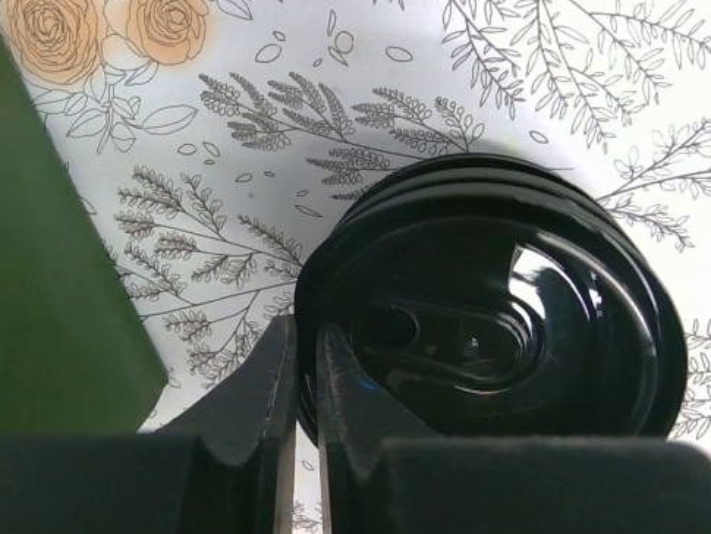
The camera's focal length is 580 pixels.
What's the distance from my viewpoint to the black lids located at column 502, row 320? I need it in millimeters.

137 mm.

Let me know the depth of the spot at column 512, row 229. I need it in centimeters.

12.4 cm.

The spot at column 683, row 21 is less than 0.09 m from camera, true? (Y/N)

N.

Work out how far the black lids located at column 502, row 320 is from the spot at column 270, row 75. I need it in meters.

0.101 m.

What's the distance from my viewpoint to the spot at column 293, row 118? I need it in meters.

0.180 m.

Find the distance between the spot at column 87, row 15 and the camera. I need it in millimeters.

177 mm.

